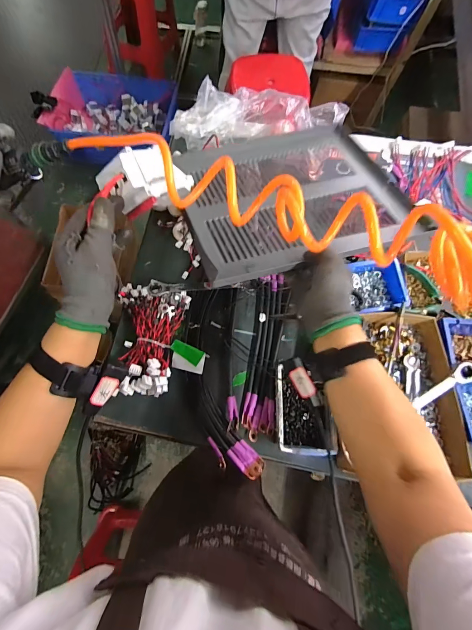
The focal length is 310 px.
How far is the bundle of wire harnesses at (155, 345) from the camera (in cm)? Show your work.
Edges: (155, 281), (125, 395)
Physical size ≈ 21.9 cm
Size in the image = √((155 - 125)² + (395 - 281)²) = 118 px
Distance from the camera = focal length × physical size / size in the image = 310 × 21.9 / 118 = 57.5 cm
